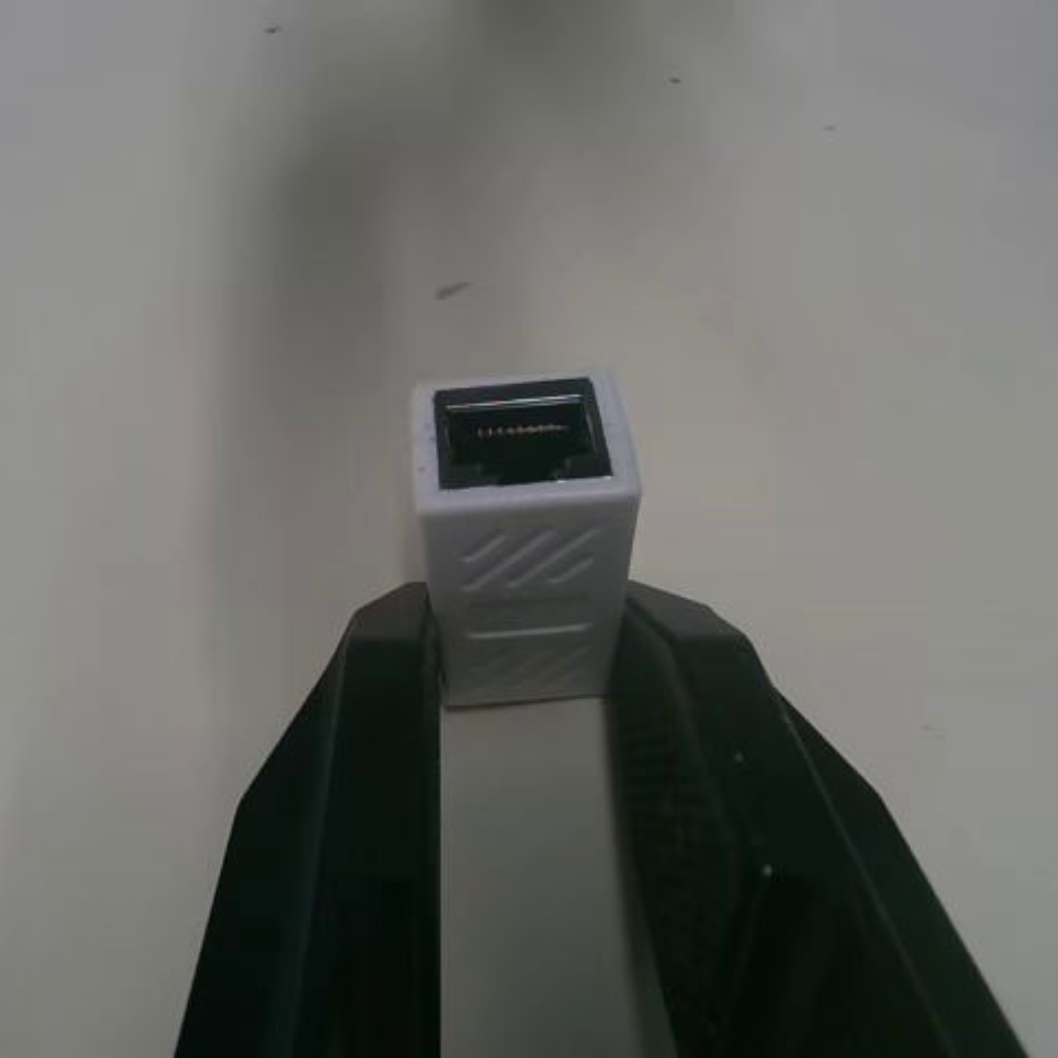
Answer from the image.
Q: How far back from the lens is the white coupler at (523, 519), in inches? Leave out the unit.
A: 3
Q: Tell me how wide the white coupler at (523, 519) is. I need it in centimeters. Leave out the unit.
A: 2
